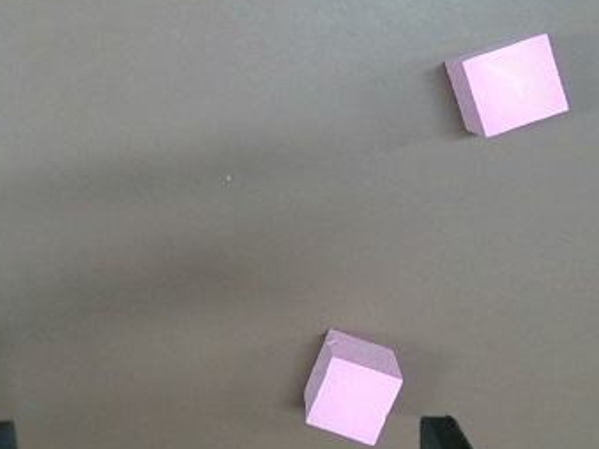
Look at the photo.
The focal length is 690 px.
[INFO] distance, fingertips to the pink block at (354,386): 395 millimetres
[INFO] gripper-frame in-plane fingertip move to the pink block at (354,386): 84 millimetres right and 146 millimetres down
